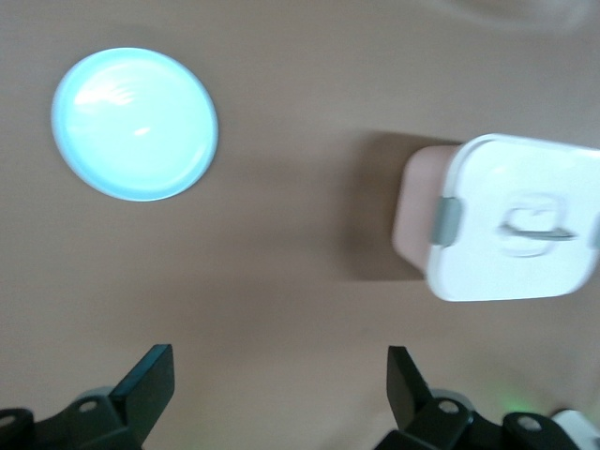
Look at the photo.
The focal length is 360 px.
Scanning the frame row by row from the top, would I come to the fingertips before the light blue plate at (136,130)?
No.
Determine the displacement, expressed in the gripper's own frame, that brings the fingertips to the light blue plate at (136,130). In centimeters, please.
You'd move 20.5 centimeters to the left, 16.2 centimeters up and 31.7 centimeters forward.
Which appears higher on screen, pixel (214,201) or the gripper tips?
In the picture, pixel (214,201) appears higher than the gripper tips.
